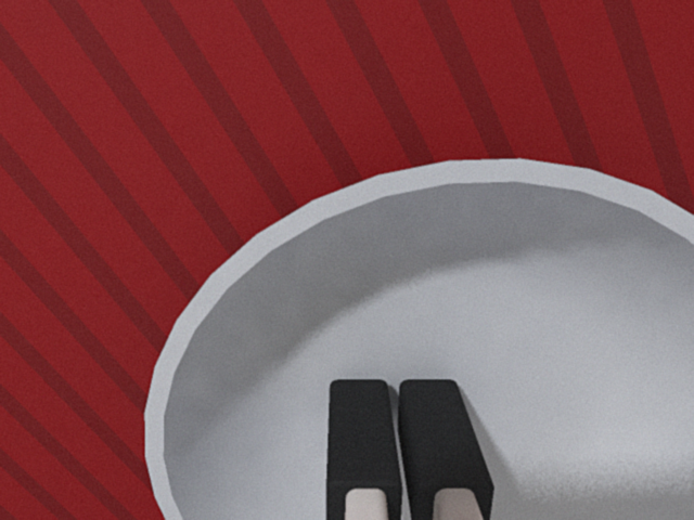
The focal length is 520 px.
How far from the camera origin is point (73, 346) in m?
0.102

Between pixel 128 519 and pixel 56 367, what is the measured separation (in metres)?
0.043

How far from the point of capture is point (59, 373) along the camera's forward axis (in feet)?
0.343

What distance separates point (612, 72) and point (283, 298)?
0.209 feet

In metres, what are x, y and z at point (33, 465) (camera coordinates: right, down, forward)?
(-0.069, 0.045, 0.114)

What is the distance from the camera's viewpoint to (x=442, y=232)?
0.084m

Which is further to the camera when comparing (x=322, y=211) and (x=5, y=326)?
(x=5, y=326)

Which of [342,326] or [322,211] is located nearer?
[322,211]

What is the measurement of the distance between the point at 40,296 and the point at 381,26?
7.8 centimetres

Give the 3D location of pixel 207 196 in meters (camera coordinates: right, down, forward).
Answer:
(-0.024, -0.011, 0.090)

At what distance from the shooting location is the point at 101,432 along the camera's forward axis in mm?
111

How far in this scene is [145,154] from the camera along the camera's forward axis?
8.7 centimetres

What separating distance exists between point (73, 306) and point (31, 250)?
0.012m

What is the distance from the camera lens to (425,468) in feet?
0.249

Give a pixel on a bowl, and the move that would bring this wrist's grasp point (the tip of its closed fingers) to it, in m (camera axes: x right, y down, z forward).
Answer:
(459, 301), offset (0.011, -0.021, -0.006)

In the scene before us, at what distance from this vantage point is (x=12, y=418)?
0.109 meters

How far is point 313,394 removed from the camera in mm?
102
